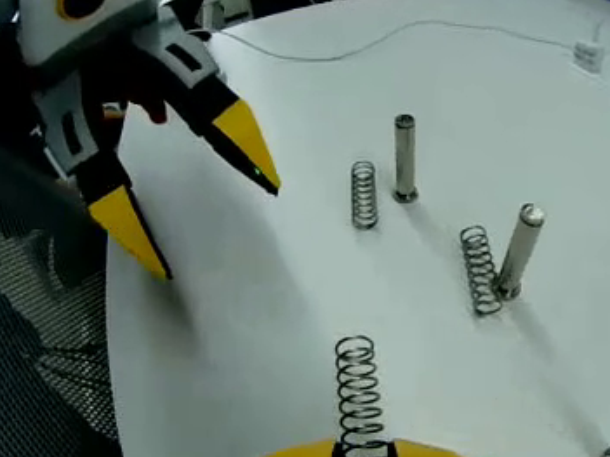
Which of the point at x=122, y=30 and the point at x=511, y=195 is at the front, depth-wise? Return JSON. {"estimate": "point at x=122, y=30"}
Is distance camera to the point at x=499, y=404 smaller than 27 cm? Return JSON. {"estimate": true}
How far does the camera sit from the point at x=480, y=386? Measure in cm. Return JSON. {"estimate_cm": 14.2}
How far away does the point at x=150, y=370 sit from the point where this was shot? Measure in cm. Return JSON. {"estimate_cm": 18.4}
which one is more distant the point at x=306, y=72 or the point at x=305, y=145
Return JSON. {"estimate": "point at x=306, y=72"}
